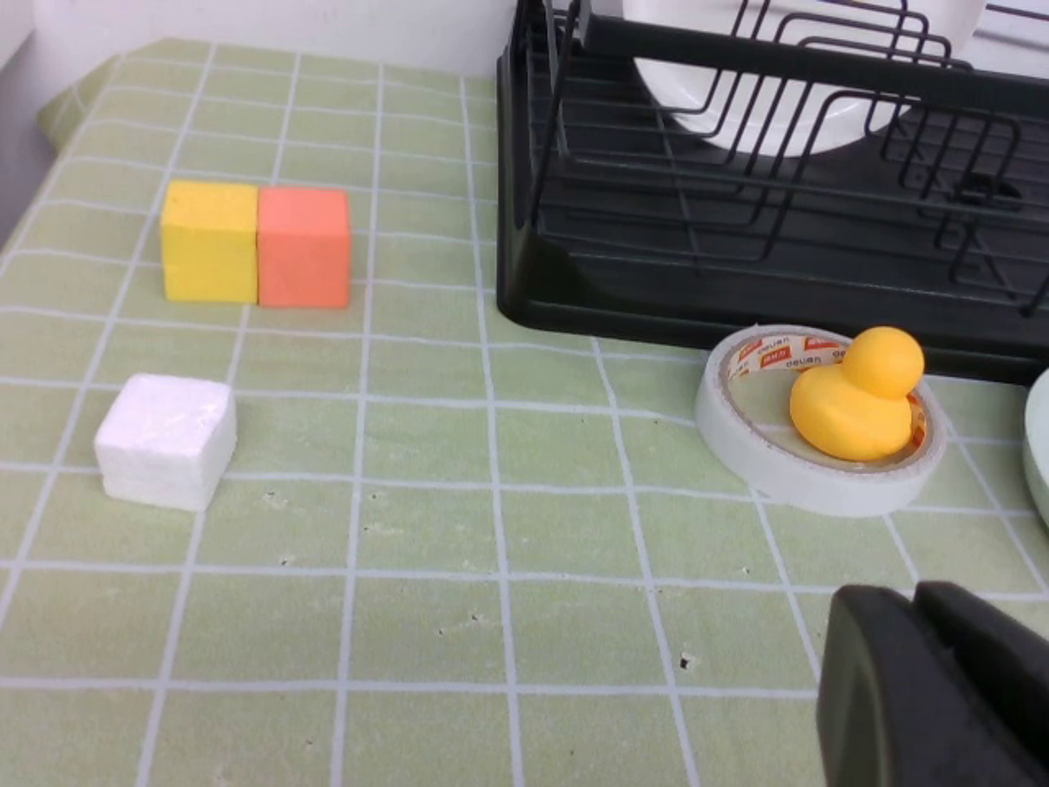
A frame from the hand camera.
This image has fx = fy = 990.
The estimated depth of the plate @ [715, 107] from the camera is 21.6in.
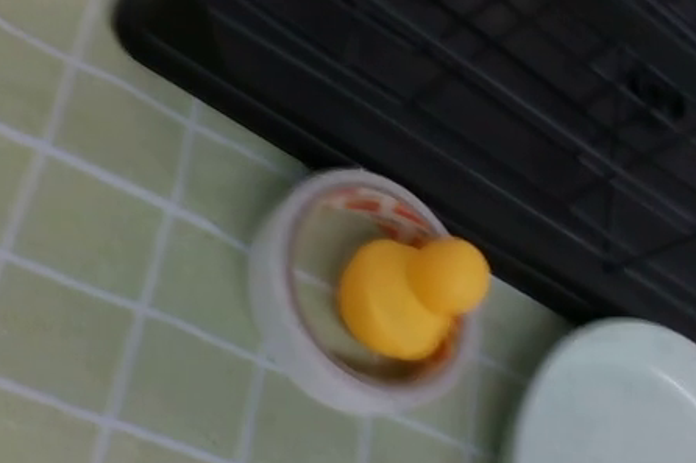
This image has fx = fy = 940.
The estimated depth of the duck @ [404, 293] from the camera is 14.2in.
